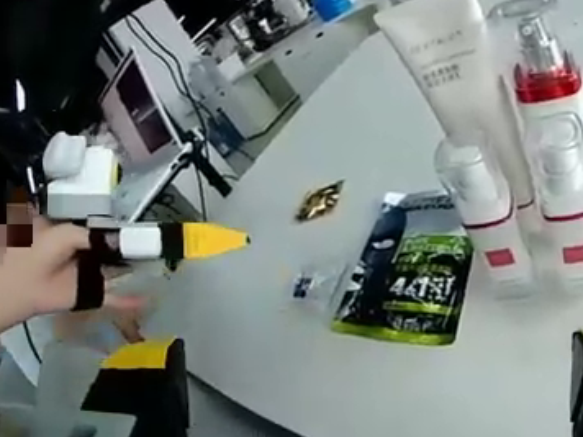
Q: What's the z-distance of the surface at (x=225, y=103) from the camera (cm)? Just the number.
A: 368.3
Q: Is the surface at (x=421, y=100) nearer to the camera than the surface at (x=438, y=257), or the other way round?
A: surface at (x=438, y=257)
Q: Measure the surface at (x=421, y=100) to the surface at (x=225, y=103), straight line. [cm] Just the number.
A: 351.8
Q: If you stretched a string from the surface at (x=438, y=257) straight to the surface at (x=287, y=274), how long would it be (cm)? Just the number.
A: 18.1
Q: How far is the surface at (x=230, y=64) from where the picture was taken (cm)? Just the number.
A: 348.4
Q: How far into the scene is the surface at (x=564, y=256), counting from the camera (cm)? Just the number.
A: 13.6
